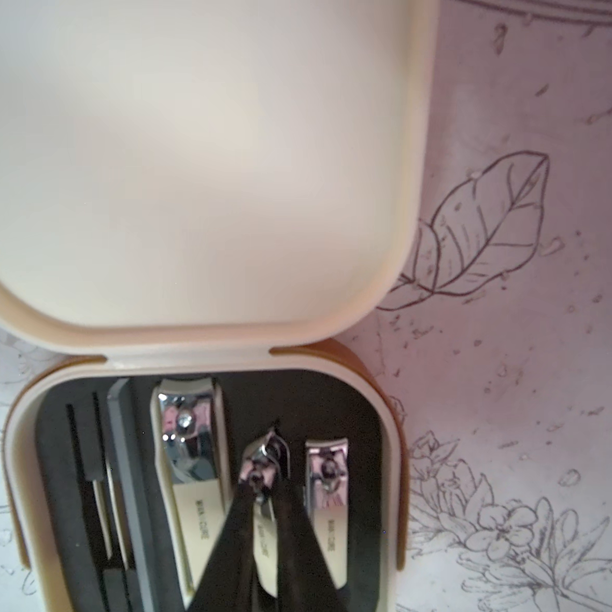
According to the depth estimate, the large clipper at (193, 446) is 9.3 cm from the camera.
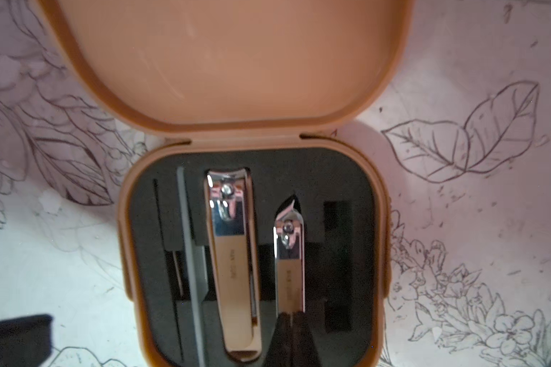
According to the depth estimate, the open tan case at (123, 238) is 9.8 cm from the camera.
